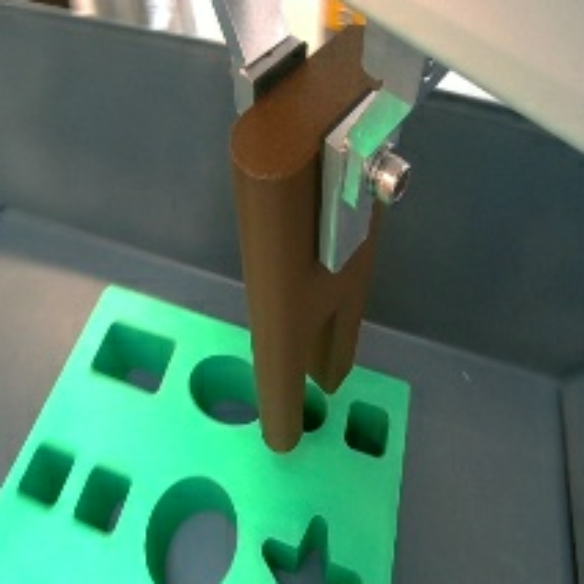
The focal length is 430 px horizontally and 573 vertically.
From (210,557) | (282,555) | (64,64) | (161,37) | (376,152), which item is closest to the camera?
(376,152)

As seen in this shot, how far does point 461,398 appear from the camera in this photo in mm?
344

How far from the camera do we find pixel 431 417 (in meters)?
0.335

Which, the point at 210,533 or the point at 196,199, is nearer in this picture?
the point at 210,533

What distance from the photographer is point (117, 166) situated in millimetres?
370

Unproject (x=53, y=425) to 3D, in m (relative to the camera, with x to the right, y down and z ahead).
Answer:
(-0.153, 0.065, 0.271)

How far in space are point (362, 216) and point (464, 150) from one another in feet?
0.639

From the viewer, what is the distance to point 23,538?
238 mm

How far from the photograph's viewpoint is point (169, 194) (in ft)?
1.218

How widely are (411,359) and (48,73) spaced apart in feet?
1.126

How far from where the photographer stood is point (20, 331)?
0.363 m

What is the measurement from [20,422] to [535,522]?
38.4 cm

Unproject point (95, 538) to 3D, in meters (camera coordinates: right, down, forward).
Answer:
(-0.112, 0.105, 0.239)

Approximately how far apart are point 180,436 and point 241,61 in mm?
195

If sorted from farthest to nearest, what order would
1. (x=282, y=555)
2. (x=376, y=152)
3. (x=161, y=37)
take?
(x=161, y=37)
(x=282, y=555)
(x=376, y=152)

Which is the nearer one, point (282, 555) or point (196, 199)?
point (282, 555)

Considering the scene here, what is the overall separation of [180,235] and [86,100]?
111mm

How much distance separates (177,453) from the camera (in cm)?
26.5

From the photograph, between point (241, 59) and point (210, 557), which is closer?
point (241, 59)

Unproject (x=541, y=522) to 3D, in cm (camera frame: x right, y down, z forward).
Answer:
(17.4, 12.1, 29.9)

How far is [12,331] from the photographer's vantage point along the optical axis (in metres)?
0.363

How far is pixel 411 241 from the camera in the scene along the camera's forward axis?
0.335 metres

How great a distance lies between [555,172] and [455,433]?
0.509ft
